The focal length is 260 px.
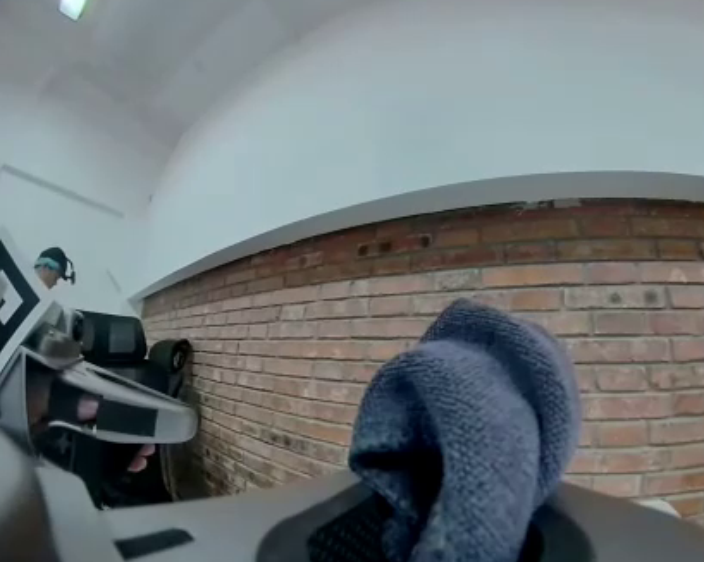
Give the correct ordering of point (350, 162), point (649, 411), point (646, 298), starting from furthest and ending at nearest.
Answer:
point (350, 162) → point (646, 298) → point (649, 411)

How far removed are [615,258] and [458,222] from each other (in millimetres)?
393

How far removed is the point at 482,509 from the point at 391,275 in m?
0.674

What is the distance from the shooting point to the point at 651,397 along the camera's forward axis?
0.257 metres

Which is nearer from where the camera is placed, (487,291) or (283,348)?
(487,291)

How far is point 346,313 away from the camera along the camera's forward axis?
759mm

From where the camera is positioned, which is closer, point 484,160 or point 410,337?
point 484,160

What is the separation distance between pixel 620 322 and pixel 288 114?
1361 millimetres

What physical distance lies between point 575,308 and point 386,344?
1.518 feet

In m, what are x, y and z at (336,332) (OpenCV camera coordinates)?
(-0.048, 0.147, 0.761)

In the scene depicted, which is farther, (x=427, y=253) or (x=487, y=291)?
(x=427, y=253)

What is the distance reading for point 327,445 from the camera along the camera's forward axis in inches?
26.30

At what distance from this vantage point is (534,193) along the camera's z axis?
47.5 cm

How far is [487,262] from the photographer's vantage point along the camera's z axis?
0.563 metres

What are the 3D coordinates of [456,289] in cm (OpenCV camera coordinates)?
(24.6, 1.6, 58.7)

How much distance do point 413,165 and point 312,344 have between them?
1.877ft

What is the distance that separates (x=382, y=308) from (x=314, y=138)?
2.064ft

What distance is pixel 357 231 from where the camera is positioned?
2.736 feet

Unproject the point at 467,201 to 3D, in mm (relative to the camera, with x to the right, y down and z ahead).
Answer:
(261, -196, 575)

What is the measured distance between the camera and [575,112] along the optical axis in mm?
405

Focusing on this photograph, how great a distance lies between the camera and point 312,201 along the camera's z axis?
76.8cm

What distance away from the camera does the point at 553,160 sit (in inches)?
16.04

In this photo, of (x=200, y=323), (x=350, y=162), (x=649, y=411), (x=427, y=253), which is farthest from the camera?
(x=200, y=323)
